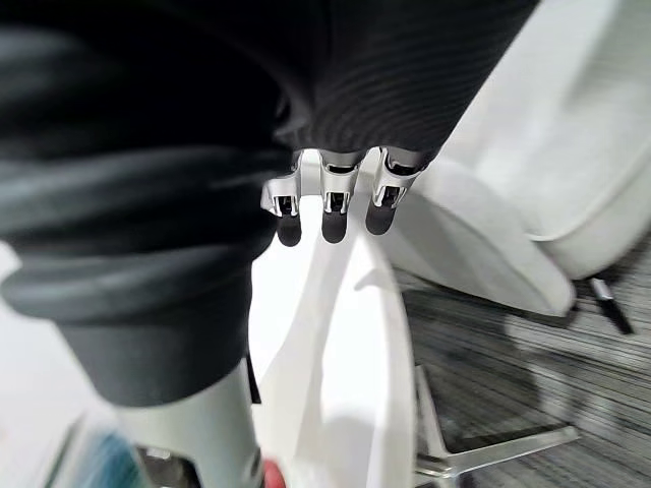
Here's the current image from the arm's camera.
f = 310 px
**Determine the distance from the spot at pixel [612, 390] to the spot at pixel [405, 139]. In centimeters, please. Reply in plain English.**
Best guess: 67.1 centimetres.

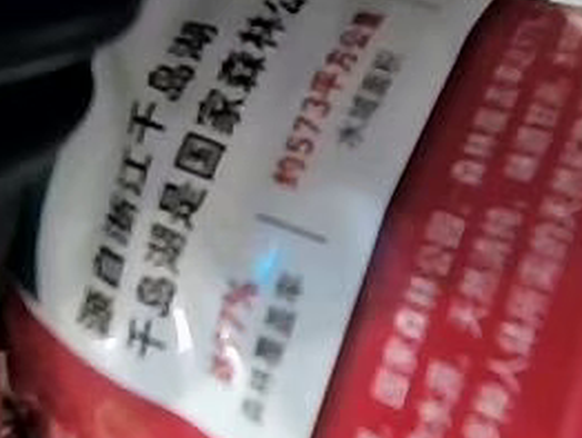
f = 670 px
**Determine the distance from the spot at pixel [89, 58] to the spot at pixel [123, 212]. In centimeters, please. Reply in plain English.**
Best guess: 1.6 centimetres.

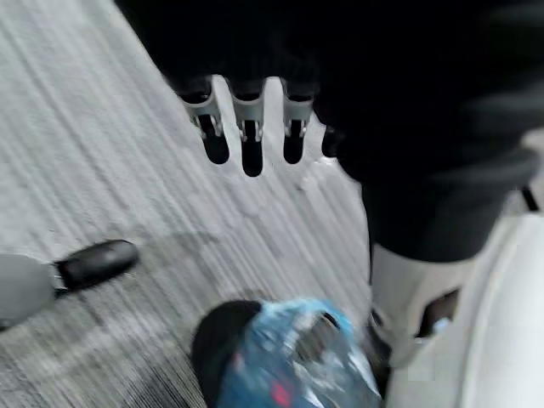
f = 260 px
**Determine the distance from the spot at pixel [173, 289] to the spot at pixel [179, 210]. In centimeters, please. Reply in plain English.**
Best guess: 16.3 centimetres.

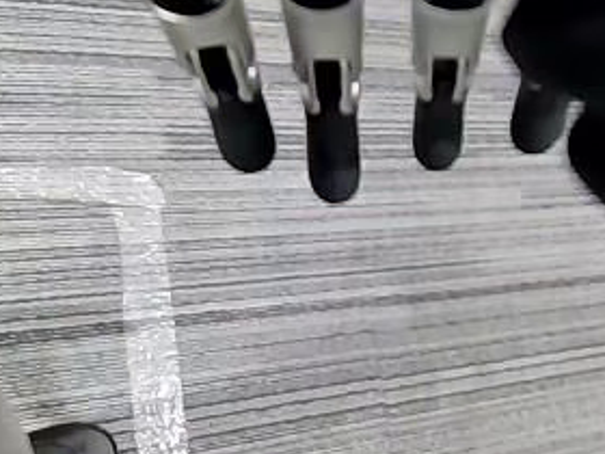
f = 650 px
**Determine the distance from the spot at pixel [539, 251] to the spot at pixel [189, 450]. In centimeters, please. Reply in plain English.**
Best guess: 42.6 centimetres.

